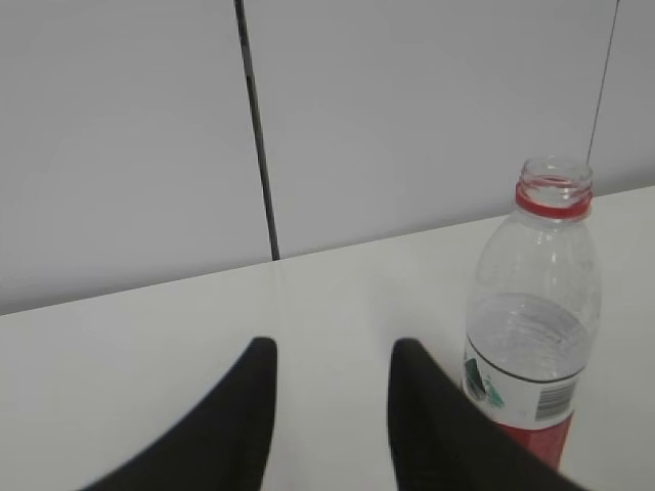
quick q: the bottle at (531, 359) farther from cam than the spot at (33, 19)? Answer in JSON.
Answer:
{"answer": false}
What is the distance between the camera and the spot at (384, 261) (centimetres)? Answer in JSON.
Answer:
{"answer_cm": 54.6}
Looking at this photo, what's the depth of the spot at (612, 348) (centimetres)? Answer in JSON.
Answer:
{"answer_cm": 41.5}
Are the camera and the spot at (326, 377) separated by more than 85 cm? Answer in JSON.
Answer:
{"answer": false}
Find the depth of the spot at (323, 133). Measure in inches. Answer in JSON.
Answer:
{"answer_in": 20.4}
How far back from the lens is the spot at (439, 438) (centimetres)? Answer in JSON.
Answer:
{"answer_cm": 7.9}
